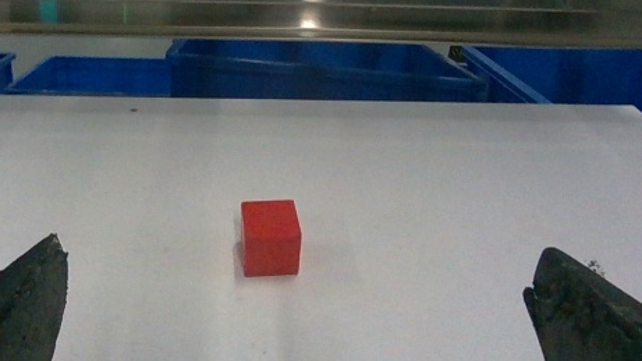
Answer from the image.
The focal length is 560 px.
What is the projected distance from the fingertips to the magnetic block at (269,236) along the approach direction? Estimated 193 mm.
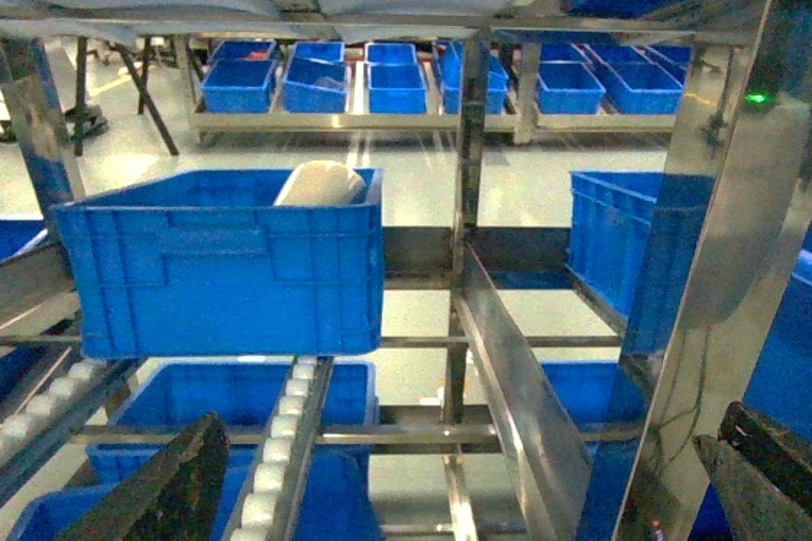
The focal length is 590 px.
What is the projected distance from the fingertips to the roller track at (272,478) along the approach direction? Estimated 241 mm.
